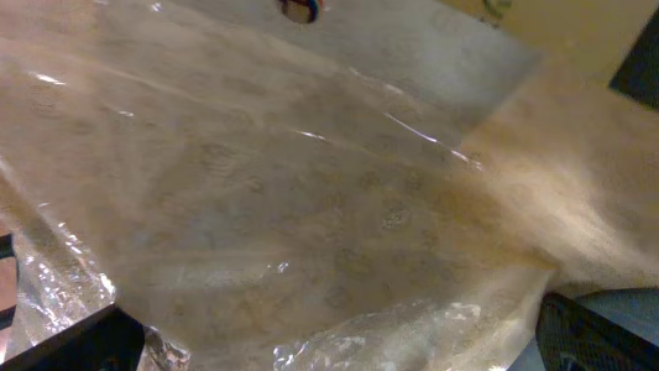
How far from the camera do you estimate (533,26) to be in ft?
0.219

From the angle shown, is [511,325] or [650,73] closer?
[650,73]

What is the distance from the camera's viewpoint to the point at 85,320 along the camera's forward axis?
3.22 inches

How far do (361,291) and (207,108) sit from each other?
0.052m

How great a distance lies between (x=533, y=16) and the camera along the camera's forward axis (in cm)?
6.6

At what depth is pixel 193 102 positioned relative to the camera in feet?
0.267

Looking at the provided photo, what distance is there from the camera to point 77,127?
3.27 inches

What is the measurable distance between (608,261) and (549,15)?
55 millimetres

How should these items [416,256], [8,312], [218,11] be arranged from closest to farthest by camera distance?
[218,11] → [416,256] → [8,312]

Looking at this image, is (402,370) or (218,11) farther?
(402,370)

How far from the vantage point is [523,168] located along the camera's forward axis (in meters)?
0.079

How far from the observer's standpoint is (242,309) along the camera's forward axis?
0.090 m

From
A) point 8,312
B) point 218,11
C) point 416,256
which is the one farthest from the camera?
point 8,312

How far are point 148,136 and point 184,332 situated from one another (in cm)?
4.3

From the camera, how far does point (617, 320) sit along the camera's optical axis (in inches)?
3.57

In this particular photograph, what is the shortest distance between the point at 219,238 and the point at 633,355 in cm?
8.0

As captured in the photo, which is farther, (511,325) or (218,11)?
(511,325)

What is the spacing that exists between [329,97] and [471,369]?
7.6 centimetres

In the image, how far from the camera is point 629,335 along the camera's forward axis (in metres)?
0.069

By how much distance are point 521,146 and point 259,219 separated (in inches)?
2.20

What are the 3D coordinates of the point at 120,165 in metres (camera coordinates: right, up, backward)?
(-0.043, 0.004, -0.085)

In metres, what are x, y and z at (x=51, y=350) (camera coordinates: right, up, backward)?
(-0.048, -0.028, -0.071)

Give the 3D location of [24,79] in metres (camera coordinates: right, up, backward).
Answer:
(-0.061, 0.021, -0.081)
